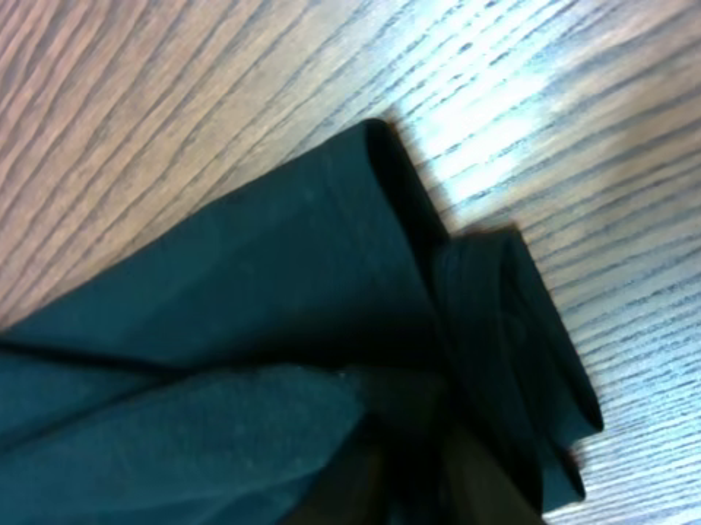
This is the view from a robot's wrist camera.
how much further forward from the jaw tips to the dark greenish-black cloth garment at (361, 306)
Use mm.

80 millimetres

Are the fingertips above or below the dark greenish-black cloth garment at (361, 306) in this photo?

below

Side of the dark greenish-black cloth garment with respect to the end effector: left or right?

left

